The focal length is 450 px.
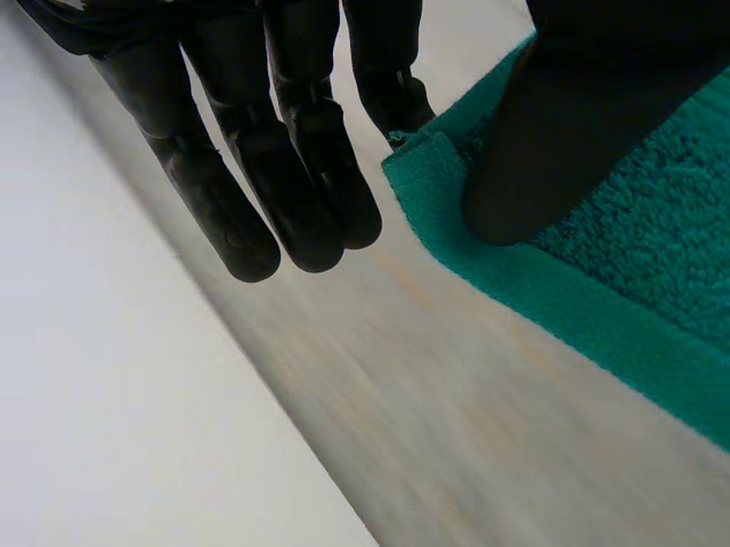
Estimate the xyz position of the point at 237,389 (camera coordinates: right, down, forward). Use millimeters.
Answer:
(-165, 144, 573)

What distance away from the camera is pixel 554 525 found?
433mm

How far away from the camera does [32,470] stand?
52.4 centimetres

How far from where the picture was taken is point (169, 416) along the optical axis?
57.3cm

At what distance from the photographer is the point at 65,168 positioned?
2.391 feet

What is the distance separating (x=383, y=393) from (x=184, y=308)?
12.39 inches

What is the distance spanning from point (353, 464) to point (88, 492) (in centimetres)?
31.5

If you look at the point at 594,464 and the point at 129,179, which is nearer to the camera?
the point at 594,464

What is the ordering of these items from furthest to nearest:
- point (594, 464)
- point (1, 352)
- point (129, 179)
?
point (129, 179) > point (1, 352) > point (594, 464)

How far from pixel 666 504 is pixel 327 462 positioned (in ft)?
1.125

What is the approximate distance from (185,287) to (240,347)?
131mm

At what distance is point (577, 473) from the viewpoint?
43.2 centimetres

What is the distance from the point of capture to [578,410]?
0.439 m

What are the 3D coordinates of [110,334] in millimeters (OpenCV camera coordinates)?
(-354, 79, 616)

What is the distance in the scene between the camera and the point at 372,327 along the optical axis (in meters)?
0.541

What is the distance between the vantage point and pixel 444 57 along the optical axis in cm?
59.7

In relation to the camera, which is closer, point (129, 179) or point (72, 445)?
point (72, 445)

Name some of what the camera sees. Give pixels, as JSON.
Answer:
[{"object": "green towel", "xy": [640, 274]}]
